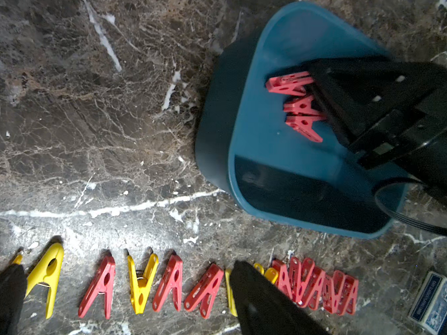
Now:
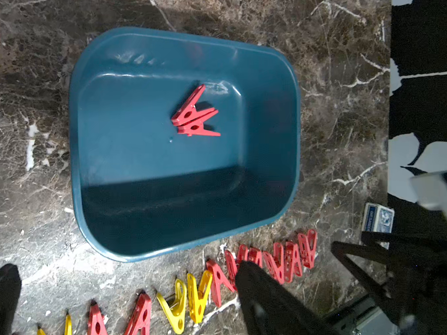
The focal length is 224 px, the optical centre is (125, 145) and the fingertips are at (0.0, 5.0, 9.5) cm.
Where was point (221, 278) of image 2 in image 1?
[284, 280]
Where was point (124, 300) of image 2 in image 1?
[197, 263]
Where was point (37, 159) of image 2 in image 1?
[172, 103]
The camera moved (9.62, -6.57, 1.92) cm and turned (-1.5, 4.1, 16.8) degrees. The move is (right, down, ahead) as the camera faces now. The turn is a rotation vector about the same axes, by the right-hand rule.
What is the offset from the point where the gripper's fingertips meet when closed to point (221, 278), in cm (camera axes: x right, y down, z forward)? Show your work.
Same point in image 1: (284, 280)
Lens distortion: small
Corrected for the turn = (284, 280) rotated by (1.5, -4.1, -16.8) degrees = (288, 220)
Disparity in x = 288 − 221 = 67 px
Pixels from centre = 288 − 125 = 163 px
Depth = (focal length × move right − pixels from centre × move ahead) ÷ disparity = (224 × 9.62 − 163 × 1.92) ÷ 67 = (2154.88 − 312.96) ÷ 67 = 1841.92 ÷ 67 = 27.5 cm
Right of the camera ≈ 11.8 cm
Down from the camera ≈ 15.3 cm
From the fingertips = (right, down, depth) − fingertips = (11.8, 15.3, 27.5) − (0.0, 5.0, 9.5) = (11.8, 10.3, 18.0) cm
Between the fingers? no
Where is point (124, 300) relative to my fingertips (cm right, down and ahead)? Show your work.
Same point in image 1: (197, 263)
Lens distortion: small
Corrected for the turn = (197, 263) rotated by (1.5, -4.1, -16.8) degrees = (208, 230)
Disparity in x = 208 − 124 = 84 px
Pixels from centre = 208 − 125 = 83 px
Depth = (focal length × move right − pixels from centre × move ahead) ÷ disparity = (224 × 9.62 − 83 × 1.92) ÷ 84 = (2154.88 − 159.36) ÷ 84 = 1995.52 ÷ 84 = 23.8 cm
Right of the camera ≈ -0.1 cm
Down from the camera ≈ 15.5 cm
From the fingertips = (right, down, depth) − fingertips = (-0.1, 15.5, 23.8) − (0.0, 5.0, 9.5) = (-0.1, 10.5, 14.3) cm
Between the fingers? no
